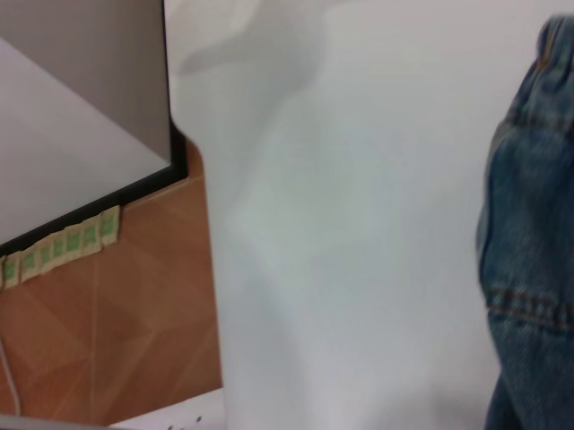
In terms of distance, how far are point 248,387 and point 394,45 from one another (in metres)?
0.216

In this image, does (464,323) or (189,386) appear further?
(189,386)

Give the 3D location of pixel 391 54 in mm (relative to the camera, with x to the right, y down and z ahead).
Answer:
(59, -98, 329)

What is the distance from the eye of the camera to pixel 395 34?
13.10 inches

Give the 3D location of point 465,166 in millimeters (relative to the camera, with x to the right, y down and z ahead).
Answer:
(89, -26, 282)

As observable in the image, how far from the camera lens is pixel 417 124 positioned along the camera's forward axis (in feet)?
0.996

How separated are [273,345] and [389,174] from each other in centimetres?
11.4

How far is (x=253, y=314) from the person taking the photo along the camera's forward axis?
1.009 feet

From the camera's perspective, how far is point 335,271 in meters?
0.295

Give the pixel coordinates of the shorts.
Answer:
[529, 233]

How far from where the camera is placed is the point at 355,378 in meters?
0.269

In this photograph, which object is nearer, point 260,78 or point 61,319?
point 260,78

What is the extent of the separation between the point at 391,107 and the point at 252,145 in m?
0.093

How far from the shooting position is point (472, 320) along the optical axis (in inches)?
9.98

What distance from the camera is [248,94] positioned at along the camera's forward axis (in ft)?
1.212

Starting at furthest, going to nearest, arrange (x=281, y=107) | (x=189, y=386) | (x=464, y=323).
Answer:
(x=189, y=386)
(x=281, y=107)
(x=464, y=323)

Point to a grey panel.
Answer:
(82, 99)

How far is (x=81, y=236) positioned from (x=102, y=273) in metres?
0.148

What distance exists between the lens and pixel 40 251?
151.1 centimetres

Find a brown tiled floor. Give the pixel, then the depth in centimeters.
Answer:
(117, 305), 131.6 centimeters
